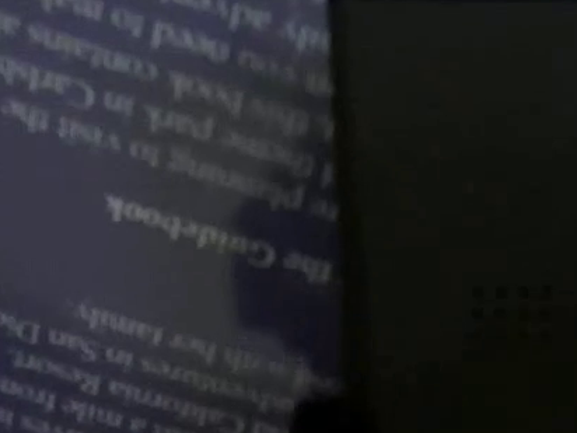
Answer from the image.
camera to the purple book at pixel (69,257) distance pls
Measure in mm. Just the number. 157
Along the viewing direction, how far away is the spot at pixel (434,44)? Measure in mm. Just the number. 125
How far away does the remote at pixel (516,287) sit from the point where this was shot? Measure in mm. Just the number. 135
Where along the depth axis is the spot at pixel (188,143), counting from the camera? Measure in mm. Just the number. 147
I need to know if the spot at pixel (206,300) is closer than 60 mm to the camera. no
